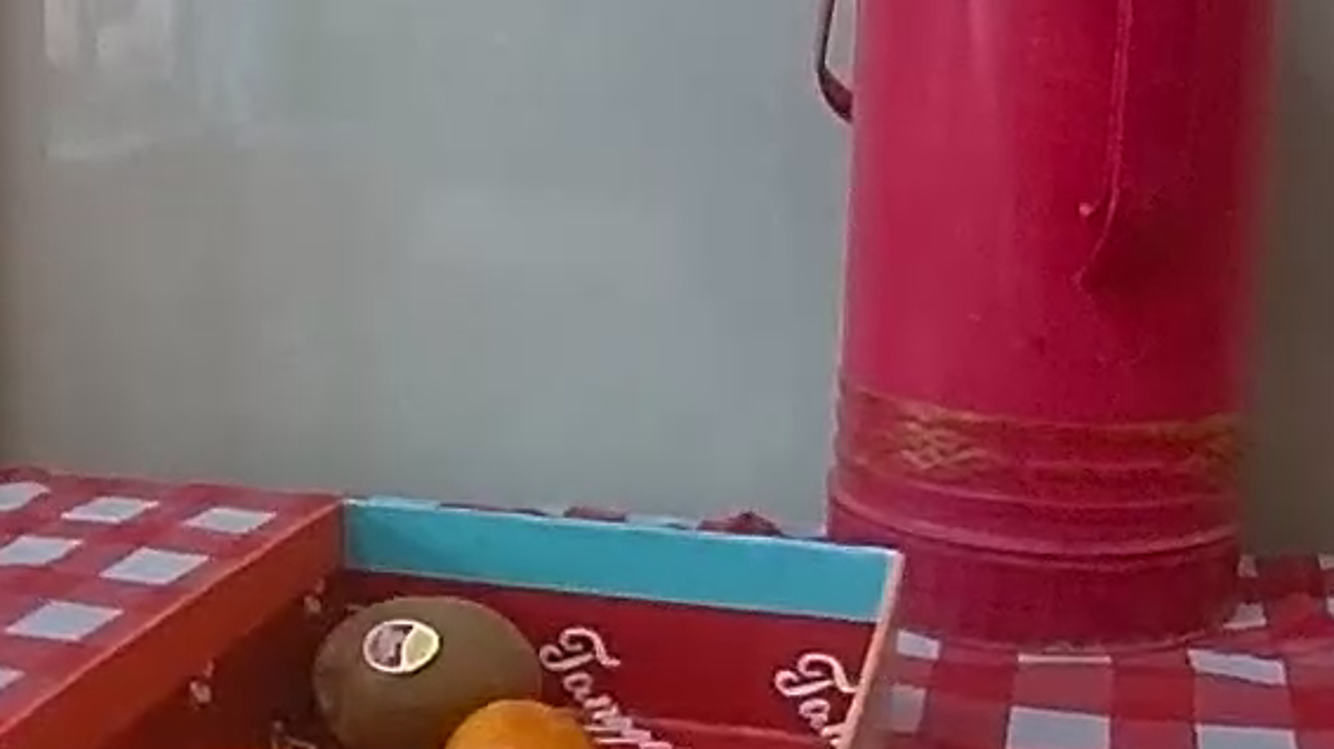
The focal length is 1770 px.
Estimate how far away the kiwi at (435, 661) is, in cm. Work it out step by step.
True size ≈ 5.6 cm
Opposite edges: (329, 734), (500, 617)
Apparent size = √((500 - 329)² + (734 - 617)²) = 207 px
Depth = focal length · true size / apparent size = 1770 · 5.6 / 207 = 47.9 cm
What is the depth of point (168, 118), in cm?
75.1
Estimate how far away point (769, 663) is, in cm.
50.4
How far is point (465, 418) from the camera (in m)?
0.768
